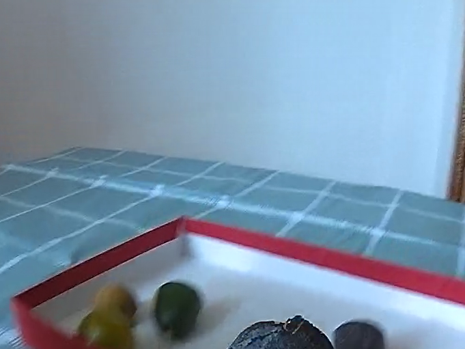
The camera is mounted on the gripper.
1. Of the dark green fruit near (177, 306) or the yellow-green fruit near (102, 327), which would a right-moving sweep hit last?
The dark green fruit
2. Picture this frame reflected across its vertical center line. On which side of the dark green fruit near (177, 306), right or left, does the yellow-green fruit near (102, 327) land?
Right
